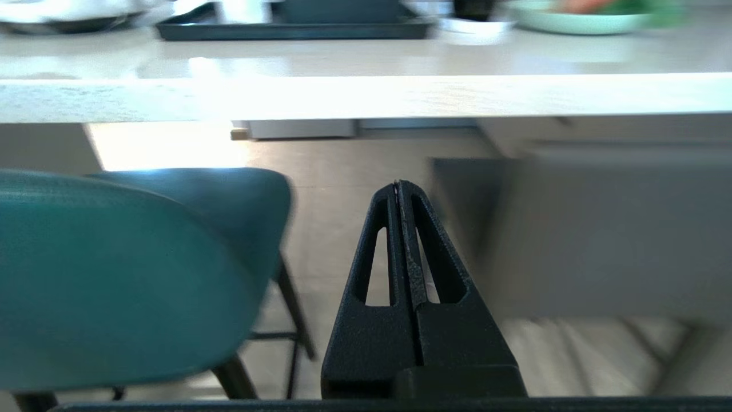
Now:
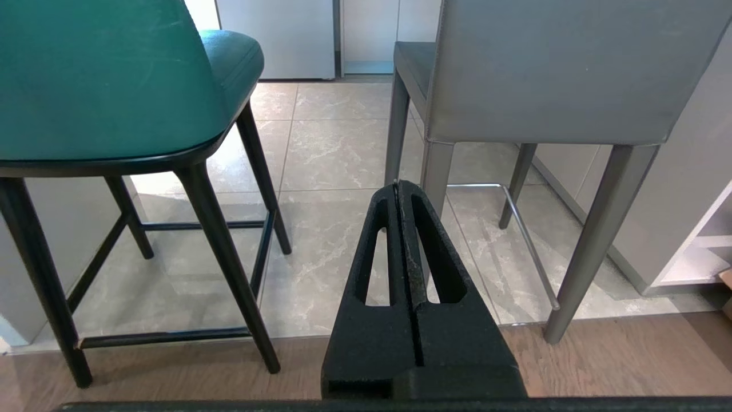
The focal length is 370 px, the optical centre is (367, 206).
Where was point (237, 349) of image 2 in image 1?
out of view
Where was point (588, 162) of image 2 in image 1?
hidden
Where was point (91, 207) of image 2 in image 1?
hidden
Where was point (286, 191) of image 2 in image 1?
[309, 278]
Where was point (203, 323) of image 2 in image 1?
out of view
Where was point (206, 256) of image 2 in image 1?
hidden
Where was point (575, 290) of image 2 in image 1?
out of view
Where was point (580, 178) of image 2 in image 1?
hidden
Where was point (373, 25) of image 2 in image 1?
hidden
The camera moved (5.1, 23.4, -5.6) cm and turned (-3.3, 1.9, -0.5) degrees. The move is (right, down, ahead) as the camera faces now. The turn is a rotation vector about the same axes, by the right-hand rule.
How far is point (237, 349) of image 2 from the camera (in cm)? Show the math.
In image 1: out of view, so can't triangulate
Depth: about 88.4 cm
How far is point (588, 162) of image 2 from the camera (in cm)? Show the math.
In image 1: hidden, so can't triangulate
Depth: about 115.0 cm
